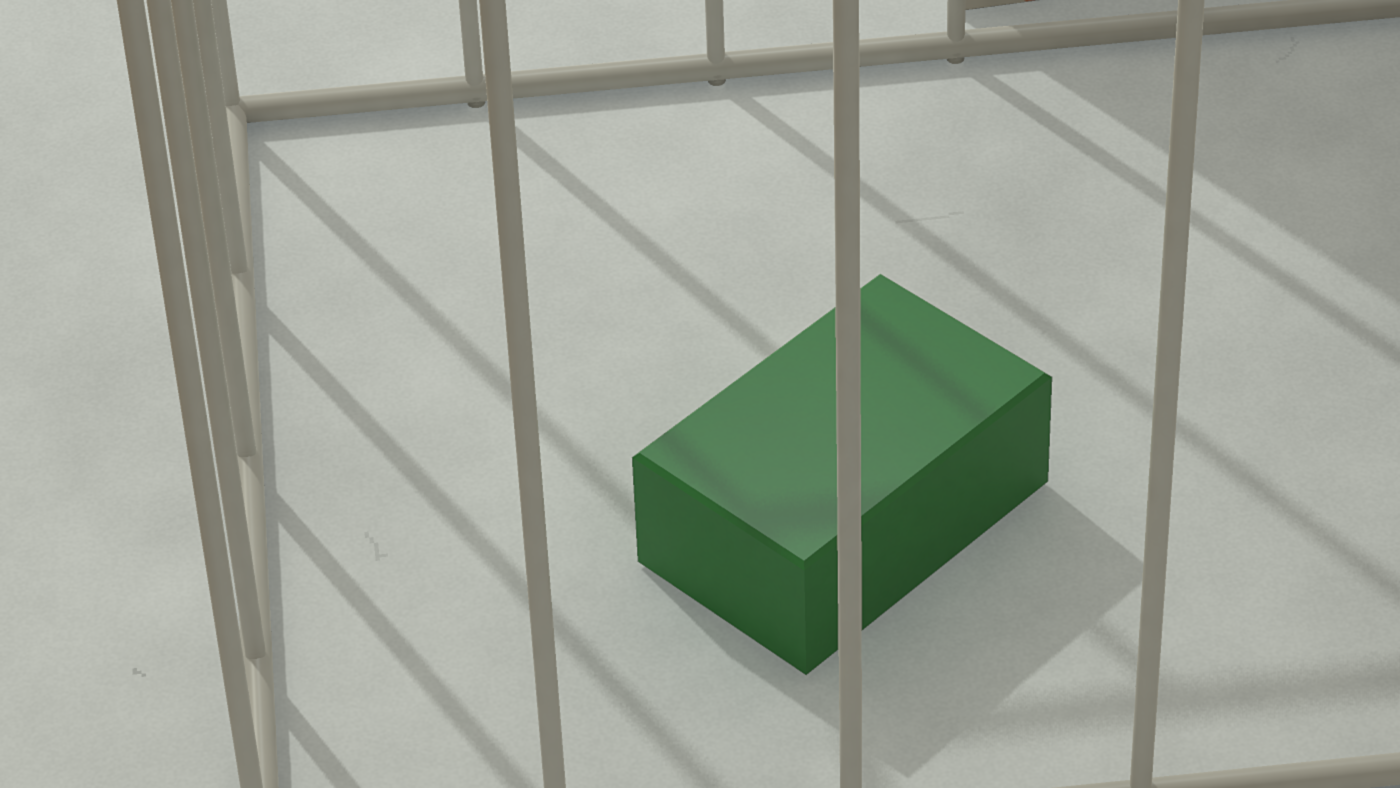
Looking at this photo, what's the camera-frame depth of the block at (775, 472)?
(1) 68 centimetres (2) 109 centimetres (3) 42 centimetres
(1) 68 centimetres
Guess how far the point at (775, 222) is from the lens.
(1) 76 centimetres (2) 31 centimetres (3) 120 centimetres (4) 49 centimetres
(1) 76 centimetres
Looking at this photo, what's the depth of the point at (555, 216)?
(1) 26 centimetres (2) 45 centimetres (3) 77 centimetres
(3) 77 centimetres
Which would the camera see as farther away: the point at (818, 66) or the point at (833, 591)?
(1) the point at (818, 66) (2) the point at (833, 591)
(1) the point at (818, 66)
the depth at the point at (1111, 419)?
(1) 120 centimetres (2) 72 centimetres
(2) 72 centimetres
